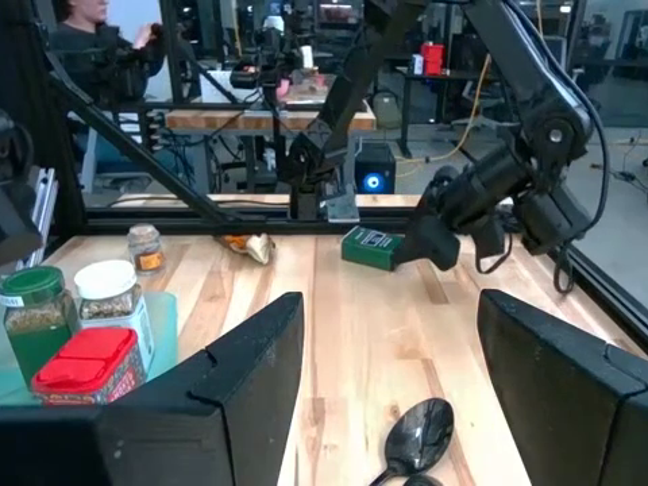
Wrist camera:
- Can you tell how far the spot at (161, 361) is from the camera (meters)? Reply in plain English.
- The spot at (161, 361) sits 0.397m from the camera.
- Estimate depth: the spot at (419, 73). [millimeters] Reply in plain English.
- The spot at (419, 73) sits 4284mm from the camera.
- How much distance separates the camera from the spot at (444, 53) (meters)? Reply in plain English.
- The spot at (444, 53) is at a depth of 4.275m.
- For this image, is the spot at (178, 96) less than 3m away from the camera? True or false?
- True
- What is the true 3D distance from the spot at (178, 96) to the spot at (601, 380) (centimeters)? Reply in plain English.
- The 3D distance between the spot at (178, 96) and the spot at (601, 380) comes to 193.2cm.
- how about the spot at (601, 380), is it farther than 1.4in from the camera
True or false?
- True
